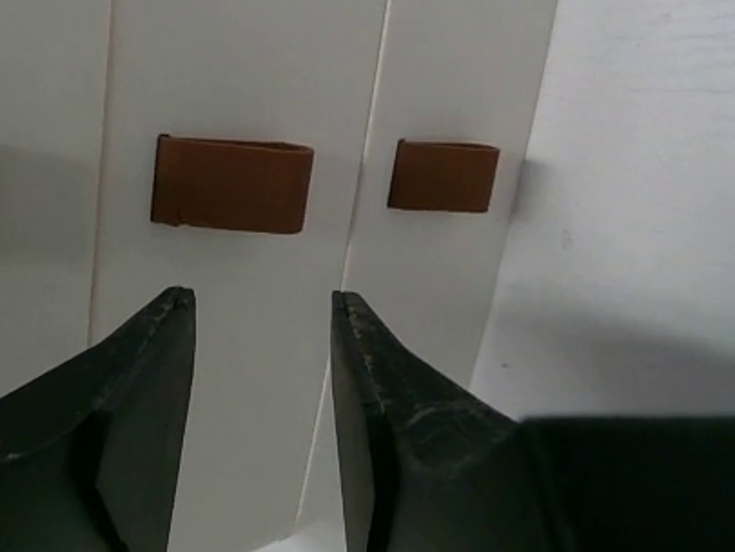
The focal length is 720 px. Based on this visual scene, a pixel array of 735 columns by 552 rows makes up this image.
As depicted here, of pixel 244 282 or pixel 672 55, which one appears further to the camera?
pixel 672 55

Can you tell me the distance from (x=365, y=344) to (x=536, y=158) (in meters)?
0.154

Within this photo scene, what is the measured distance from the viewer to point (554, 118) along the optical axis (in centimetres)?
23.9

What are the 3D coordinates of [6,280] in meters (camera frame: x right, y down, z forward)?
(-0.073, 0.001, 0.138)

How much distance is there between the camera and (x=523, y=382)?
259 mm

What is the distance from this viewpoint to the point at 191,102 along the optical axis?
6.07 inches

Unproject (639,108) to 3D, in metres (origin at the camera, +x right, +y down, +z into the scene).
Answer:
(0.081, -0.050, 0.219)

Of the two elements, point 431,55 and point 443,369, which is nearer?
point 431,55

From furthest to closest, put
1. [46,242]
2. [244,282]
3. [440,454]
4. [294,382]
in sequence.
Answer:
[294,382] > [244,282] > [46,242] > [440,454]

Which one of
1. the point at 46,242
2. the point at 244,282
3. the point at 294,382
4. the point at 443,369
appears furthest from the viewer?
the point at 443,369

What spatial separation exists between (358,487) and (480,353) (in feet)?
0.576

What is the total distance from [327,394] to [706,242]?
0.385 feet

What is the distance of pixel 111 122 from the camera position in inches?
5.61

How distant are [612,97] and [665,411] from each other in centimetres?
9.6

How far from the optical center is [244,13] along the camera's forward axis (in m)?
0.155

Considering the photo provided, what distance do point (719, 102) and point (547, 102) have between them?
0.173 feet

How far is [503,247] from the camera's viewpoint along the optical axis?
0.258m

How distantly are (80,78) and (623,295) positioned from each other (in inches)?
6.75

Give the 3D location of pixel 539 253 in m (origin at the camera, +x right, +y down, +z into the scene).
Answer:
(0.058, -0.008, 0.249)

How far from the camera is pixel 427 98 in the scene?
206 mm

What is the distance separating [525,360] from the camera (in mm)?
258

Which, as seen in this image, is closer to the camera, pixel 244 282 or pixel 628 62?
pixel 244 282

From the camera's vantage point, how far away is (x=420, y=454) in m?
0.067
